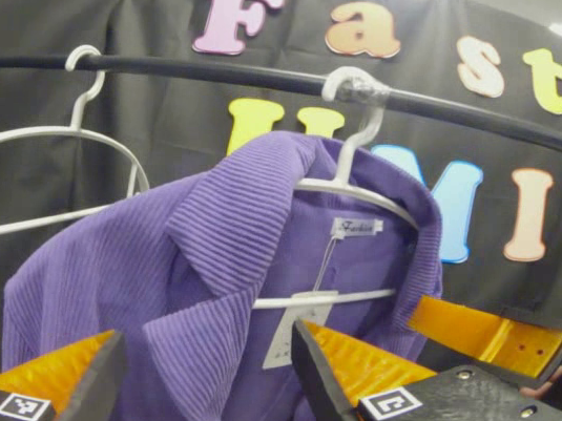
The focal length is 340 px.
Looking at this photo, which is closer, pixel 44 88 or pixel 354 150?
pixel 354 150

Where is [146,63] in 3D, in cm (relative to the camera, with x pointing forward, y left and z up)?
(24.5, 11.2, 14.3)

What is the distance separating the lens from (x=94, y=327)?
0.515ft

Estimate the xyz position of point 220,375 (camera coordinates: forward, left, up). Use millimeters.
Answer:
(159, 26, -102)

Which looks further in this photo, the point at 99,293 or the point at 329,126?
the point at 329,126

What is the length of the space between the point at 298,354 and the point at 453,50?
3.678 feet

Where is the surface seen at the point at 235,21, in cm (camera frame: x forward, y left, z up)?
(91.1, 11.4, 68.1)

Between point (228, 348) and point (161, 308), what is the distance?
0.046 m

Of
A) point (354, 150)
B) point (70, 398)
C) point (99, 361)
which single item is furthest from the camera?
point (354, 150)

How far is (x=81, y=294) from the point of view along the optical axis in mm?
153

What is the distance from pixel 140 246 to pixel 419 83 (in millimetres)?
975

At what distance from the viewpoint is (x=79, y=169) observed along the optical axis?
0.874 meters

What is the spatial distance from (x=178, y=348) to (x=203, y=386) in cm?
3.0

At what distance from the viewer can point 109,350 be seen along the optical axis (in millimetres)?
116

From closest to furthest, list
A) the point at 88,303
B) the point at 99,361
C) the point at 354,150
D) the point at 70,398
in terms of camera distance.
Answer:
the point at 70,398, the point at 99,361, the point at 88,303, the point at 354,150

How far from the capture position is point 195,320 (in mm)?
159

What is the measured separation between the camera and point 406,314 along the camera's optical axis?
0.236 m

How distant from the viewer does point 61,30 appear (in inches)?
28.69

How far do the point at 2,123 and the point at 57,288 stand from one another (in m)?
0.830

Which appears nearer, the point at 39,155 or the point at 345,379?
the point at 345,379

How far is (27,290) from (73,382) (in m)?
0.092

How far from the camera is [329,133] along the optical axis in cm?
88.6

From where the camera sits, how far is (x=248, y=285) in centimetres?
16.6
